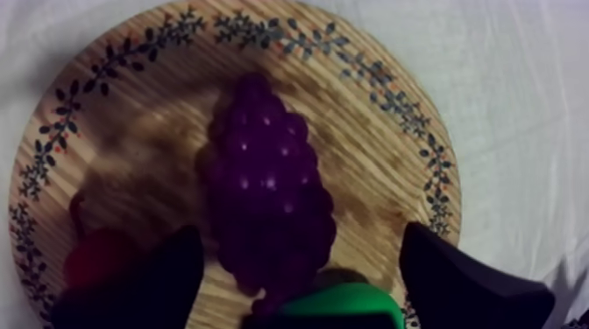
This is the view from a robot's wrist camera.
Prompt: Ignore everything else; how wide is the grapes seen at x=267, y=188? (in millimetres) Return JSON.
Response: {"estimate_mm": 61}

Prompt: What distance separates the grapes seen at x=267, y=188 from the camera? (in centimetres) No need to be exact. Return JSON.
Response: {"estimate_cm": 16}

